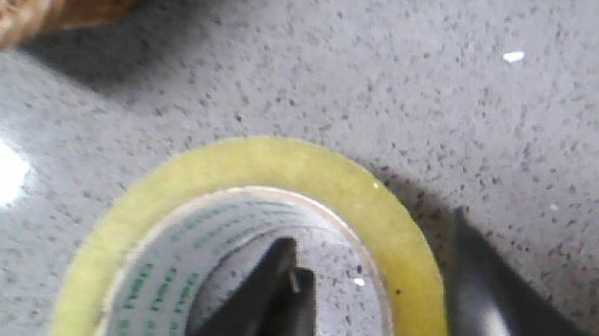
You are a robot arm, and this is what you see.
By how much should the gripper move forward to bring its tips level with the tape at pixel (x=188, y=231)?
Options: 0.180 m | 0.055 m | 0.100 m | 0.031 m
0.055 m
Relative to my gripper, is the tape at pixel (x=188, y=231) on the left or the right?
Options: right | left
left
